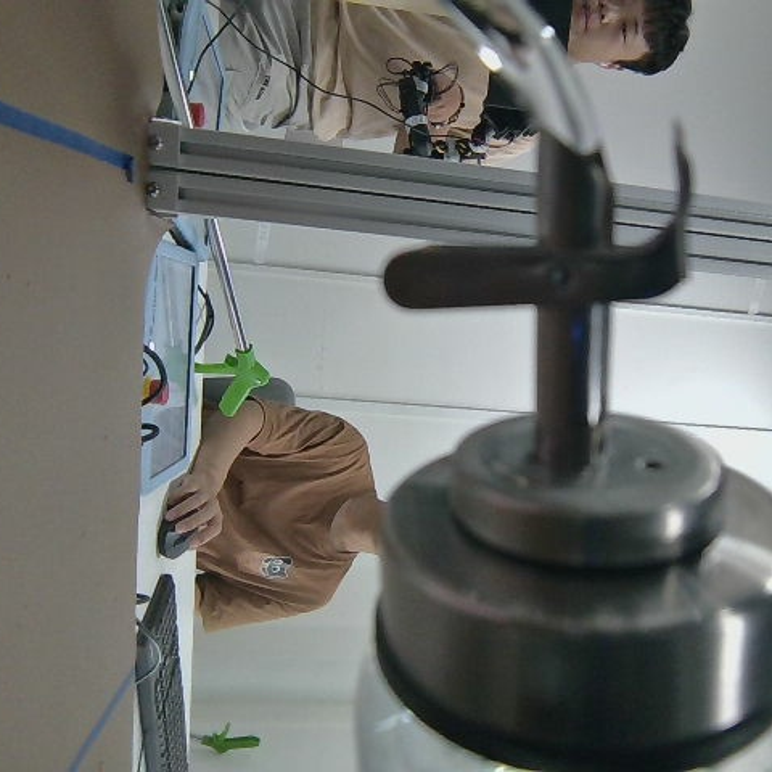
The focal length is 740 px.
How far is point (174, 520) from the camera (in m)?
1.082
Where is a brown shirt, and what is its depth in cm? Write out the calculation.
Location: (271, 566)
Edges: (251, 622), (328, 414)
Size in the image = √((328 − 251)² + (622 − 414)²) = 222 px
Actual size ≈ 49.0 cm
Depth = focal length × actual size / size in the image = 740 × 49.0 / 222 = 163.3 cm
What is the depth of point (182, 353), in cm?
99.3
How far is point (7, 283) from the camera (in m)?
0.353
